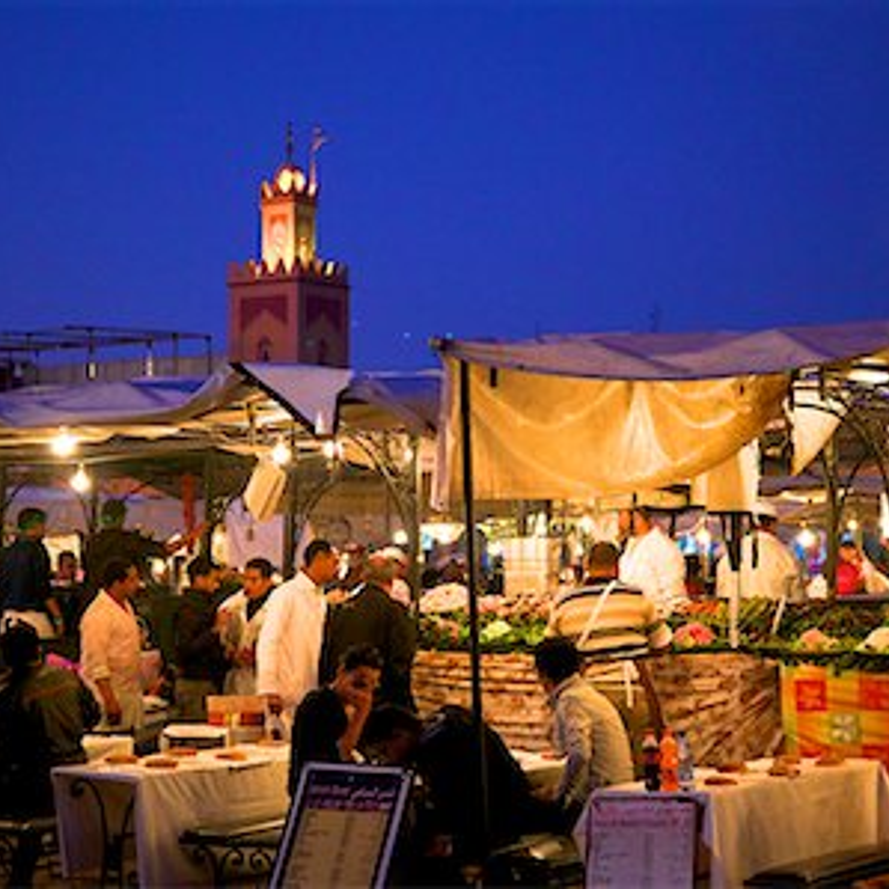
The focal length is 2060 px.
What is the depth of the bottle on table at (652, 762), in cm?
918.0
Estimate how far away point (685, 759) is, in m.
9.305
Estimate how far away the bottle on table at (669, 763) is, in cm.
928.9
